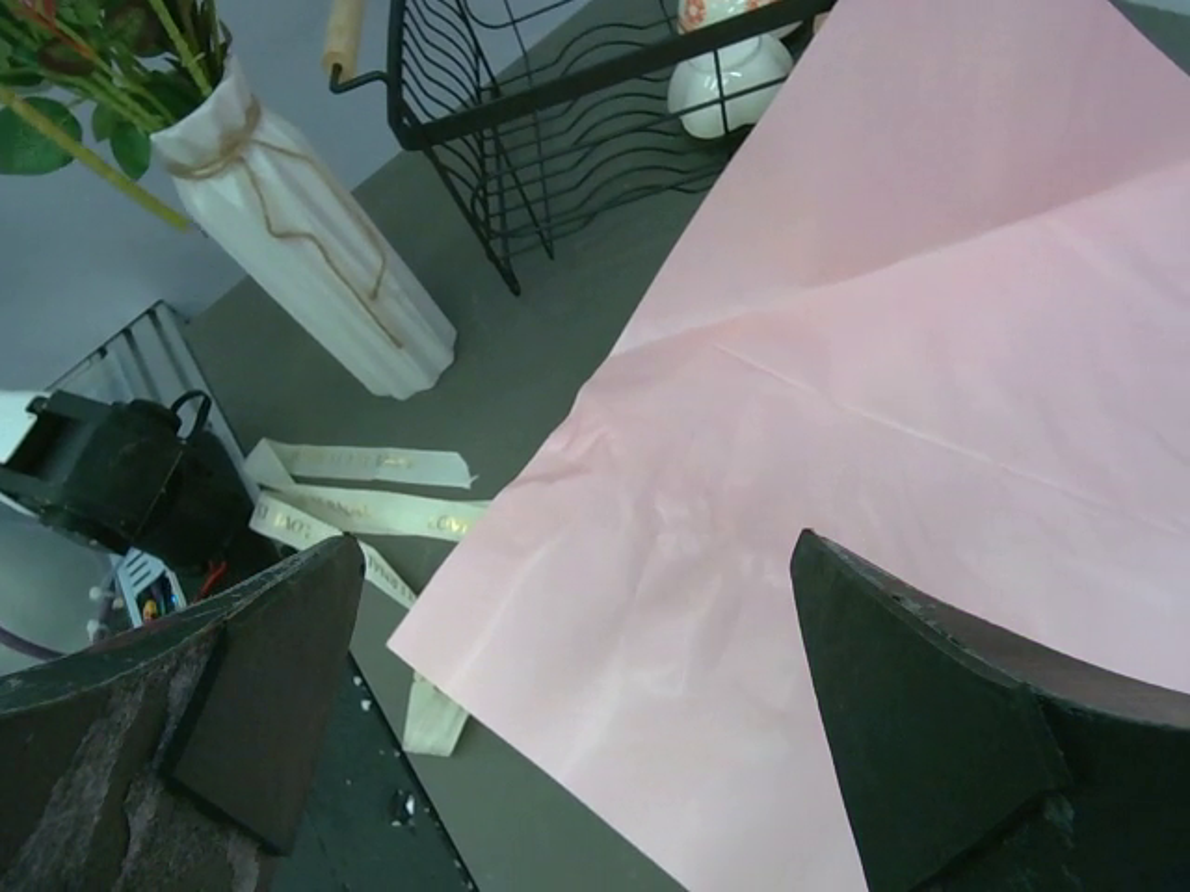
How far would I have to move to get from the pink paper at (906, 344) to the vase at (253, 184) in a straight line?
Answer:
38.4 centimetres
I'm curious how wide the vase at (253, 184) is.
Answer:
7.6 centimetres
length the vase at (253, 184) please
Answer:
23.3 centimetres
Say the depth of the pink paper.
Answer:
44.0 centimetres
